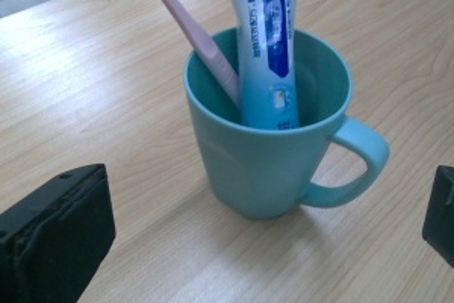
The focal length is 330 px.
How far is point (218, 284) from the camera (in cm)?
20.9
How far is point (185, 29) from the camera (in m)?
0.17
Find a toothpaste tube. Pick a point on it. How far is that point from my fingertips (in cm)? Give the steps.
Where the fingertips would meet: at (277, 200), depth ≈ 11.2 cm
Toothpaste tube: at (265, 15), depth ≈ 15.6 cm
Forward = object depth - fingertip depth = 15.6 - 11.2 = 4.4 cm
Right of the fingertips ≈ -0.2 cm
Down from the fingertips ≈ -8.6 cm
Distance = sqrt(forward^2 + right^2 + down^2) = sqrt(4.4^2 + (-0.2)^2 + (-8.6)^2) = 9.7 cm
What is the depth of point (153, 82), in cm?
30.9
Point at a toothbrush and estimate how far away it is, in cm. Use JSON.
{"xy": [205, 46], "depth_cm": 17.4}
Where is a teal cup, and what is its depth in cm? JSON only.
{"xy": [261, 162], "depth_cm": 16.9}
